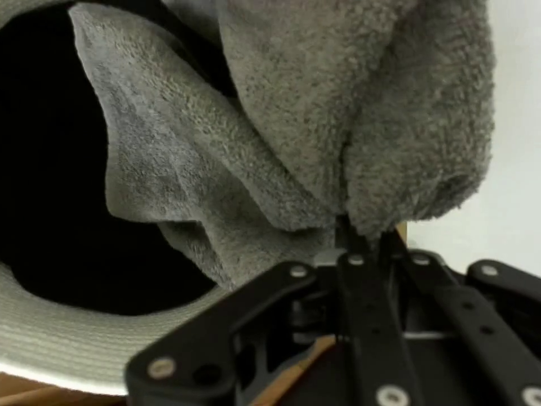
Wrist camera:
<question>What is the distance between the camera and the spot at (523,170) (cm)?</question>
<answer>about 78.4 centimetres</answer>
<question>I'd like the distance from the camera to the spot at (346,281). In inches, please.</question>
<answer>about 4.4 inches</answer>
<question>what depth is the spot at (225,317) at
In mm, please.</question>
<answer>about 101 millimetres</answer>
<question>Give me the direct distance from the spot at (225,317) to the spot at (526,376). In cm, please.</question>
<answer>about 6.4 centimetres</answer>
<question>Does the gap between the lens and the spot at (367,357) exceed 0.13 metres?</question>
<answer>no</answer>
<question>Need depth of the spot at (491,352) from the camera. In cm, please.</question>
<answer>about 8.0 centimetres</answer>
